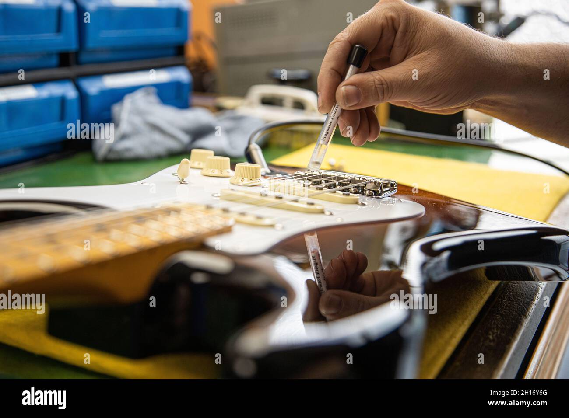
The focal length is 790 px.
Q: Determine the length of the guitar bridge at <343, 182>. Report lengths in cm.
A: 8.9 centimetres
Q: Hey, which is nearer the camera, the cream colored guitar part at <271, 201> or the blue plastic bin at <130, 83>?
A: the cream colored guitar part
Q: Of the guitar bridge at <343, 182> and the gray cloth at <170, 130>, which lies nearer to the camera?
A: the guitar bridge
